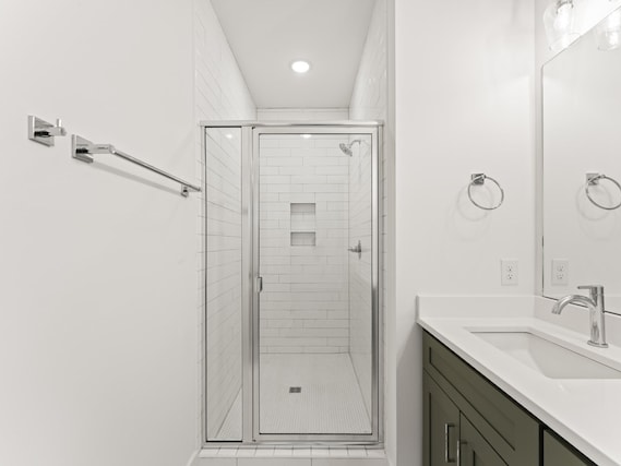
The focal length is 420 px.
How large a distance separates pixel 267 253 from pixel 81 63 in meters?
1.40

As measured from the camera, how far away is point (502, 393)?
1060 millimetres

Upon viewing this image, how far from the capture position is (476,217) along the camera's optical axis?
6.20 ft

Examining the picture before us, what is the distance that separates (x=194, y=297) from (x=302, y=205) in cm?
75

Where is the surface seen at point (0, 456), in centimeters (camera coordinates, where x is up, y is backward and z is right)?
(-43, -82, -60)

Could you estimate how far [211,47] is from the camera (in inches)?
98.2

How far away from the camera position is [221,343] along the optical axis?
2312mm

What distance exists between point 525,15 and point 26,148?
6.74 ft

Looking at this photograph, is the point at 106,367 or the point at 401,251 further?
the point at 401,251

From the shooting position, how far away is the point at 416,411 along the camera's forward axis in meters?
1.89

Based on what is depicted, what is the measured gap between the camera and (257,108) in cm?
444

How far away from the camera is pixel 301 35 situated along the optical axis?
2.93 meters

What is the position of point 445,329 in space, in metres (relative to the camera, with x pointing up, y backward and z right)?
(-0.38, -1.65, 0.54)

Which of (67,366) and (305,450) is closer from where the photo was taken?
(67,366)

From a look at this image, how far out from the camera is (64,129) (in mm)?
959

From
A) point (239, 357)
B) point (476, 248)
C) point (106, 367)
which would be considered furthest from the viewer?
point (239, 357)

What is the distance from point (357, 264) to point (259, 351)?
722 millimetres

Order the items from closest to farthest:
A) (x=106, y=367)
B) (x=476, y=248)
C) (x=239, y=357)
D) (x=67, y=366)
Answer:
(x=67, y=366) → (x=106, y=367) → (x=476, y=248) → (x=239, y=357)

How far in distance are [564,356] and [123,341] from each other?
1475 mm

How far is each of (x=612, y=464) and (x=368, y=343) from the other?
1668 mm

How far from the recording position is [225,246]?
231 centimetres

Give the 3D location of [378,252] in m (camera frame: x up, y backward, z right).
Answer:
(-0.11, -2.25, 0.37)

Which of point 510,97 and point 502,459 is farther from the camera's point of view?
point 510,97
